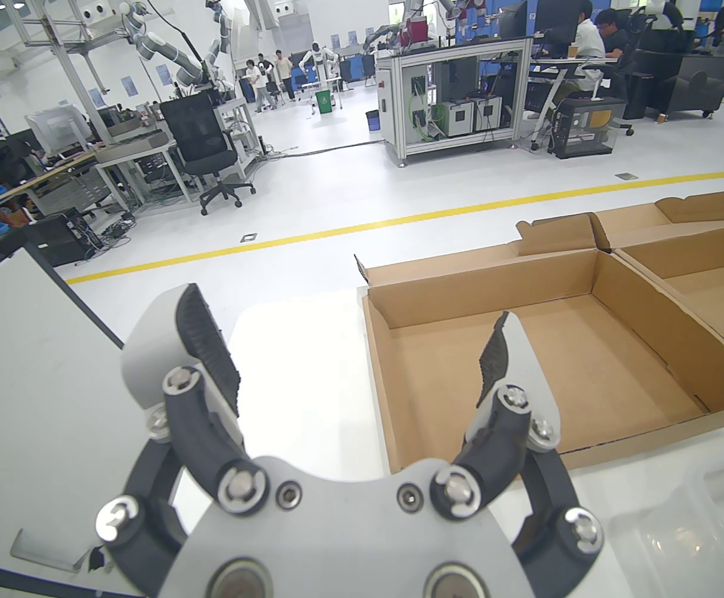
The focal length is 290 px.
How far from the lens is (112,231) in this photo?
9.074 feet

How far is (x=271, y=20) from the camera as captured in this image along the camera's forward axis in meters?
4.774

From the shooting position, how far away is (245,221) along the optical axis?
2514 millimetres

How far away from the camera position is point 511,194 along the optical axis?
2.165 metres

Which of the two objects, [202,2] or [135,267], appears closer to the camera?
[135,267]

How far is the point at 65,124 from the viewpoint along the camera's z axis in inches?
108.37

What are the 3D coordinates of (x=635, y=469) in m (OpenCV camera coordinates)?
(0.238, 0.148, 0.236)

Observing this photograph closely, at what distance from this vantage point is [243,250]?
6.948ft

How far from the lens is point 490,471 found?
0.065 meters

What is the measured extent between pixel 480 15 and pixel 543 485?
3.789 meters

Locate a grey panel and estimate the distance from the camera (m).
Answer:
(37,361), 0.352 m

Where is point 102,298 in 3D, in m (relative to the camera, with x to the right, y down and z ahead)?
(-1.893, -0.004, 1.924)

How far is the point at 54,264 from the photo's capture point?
2.441 metres

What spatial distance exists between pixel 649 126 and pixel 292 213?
397.2 centimetres

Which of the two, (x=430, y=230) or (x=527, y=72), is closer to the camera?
(x=430, y=230)

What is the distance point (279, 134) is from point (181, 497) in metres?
5.439

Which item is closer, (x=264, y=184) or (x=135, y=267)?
(x=135, y=267)

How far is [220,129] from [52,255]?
2009 millimetres
